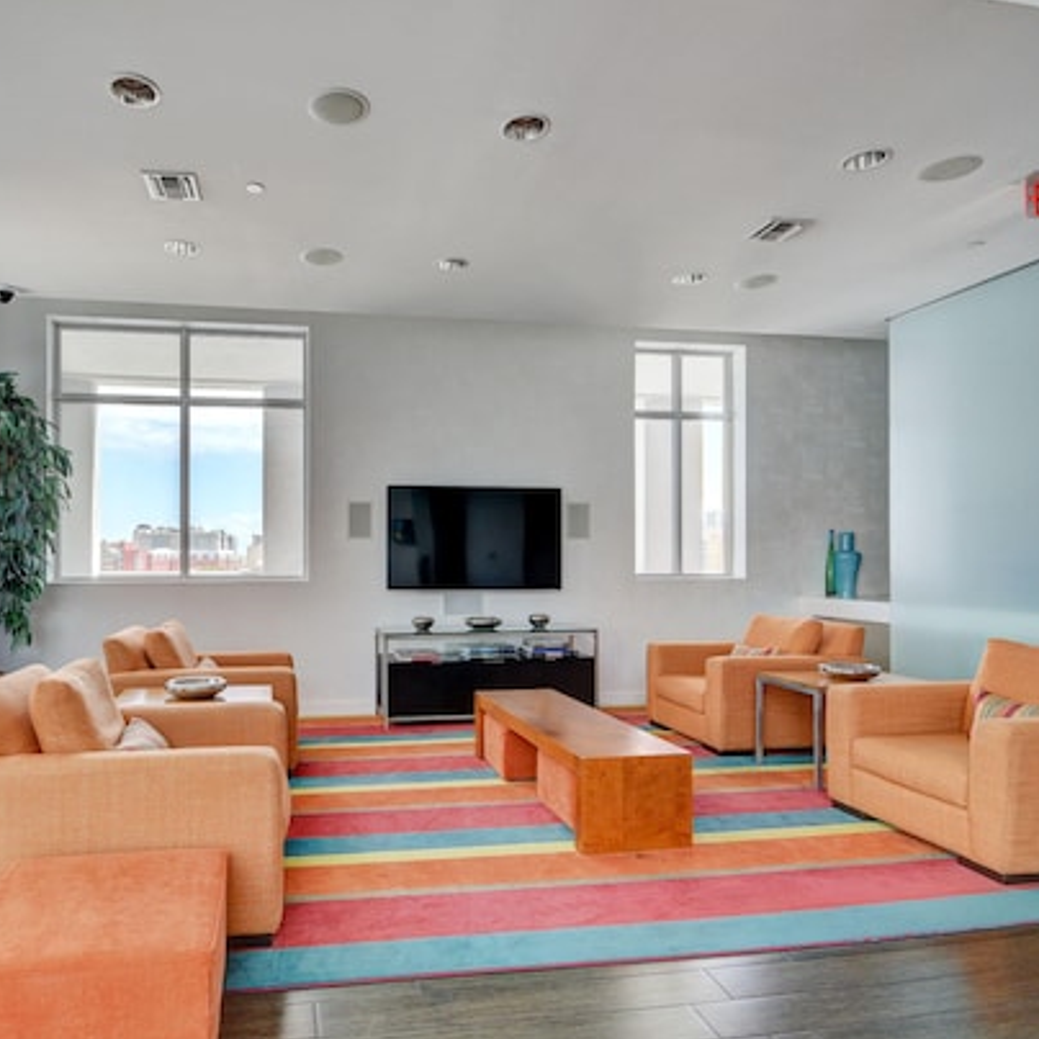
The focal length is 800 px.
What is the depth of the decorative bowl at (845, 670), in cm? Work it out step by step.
Edge pixels: (817, 670), (881, 673)
Physical size ≈ 34.2 cm
Apparent size = √((881 − 817)² + (673 − 670)²) = 64 px
Depth = focal length × physical size ÷ apparent size = 800 × 34.2 ÷ 64 = 427.5 cm
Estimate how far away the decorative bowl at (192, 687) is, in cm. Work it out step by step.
Edge pixels: (164, 687), (228, 685)
Physical size ≈ 30.0 cm
Apparent size = √((228 − 164)² + (687 − 685)²) = 64 px
Depth = focal length × physical size ÷ apparent size = 800 × 30.0 ÷ 64 = 375.0 cm
